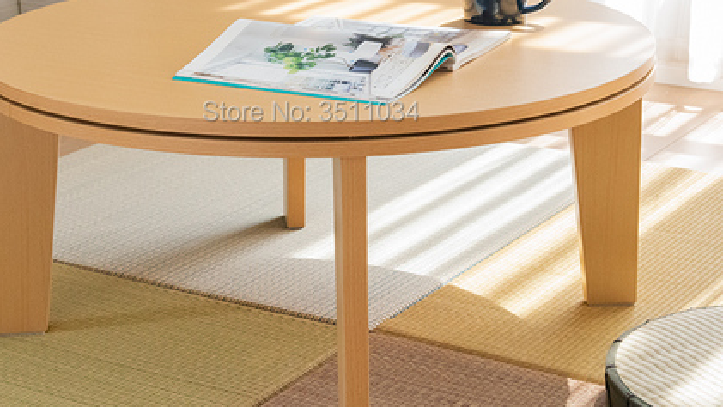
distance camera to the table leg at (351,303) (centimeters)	195
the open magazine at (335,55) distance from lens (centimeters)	205
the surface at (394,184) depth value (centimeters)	284
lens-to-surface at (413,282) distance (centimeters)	242
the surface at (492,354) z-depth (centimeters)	220
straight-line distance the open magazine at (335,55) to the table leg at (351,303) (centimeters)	29
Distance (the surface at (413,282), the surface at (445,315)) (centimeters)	12
